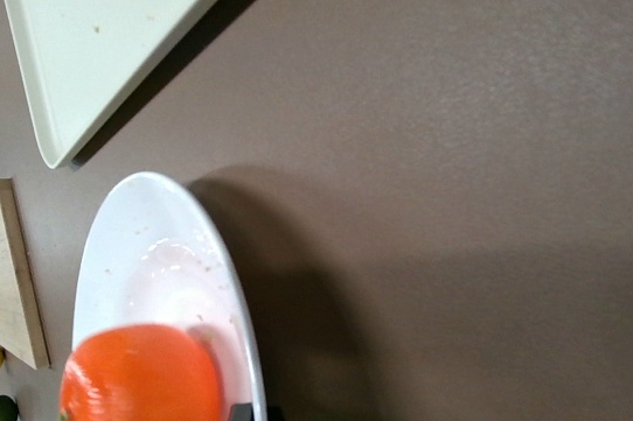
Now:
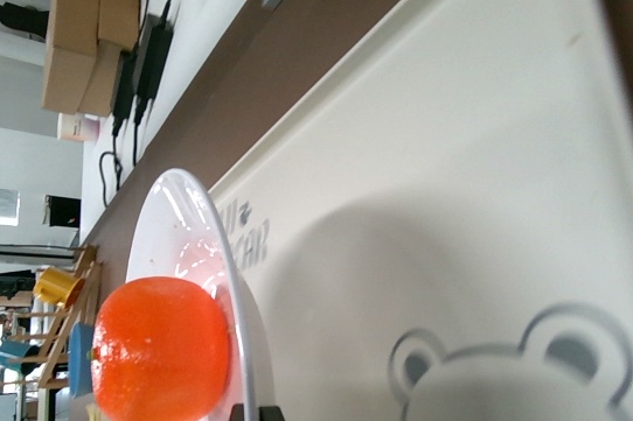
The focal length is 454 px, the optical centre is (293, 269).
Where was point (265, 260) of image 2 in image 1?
out of view
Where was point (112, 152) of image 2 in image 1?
out of view
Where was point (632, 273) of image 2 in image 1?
out of view
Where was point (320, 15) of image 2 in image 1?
out of view
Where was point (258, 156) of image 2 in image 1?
out of view
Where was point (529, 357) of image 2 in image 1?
out of view
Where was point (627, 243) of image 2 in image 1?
out of view
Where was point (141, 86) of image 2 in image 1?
out of view
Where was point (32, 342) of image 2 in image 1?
out of view
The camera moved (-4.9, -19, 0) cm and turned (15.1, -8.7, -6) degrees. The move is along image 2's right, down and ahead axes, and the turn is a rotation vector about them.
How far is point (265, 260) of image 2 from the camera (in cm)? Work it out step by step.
In image 1: out of view, so can't triangulate
Estimated depth ≈ 33.2 cm
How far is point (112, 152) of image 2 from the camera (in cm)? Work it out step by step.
In image 1: out of view, so can't triangulate
Estimated depth ≈ 92.2 cm
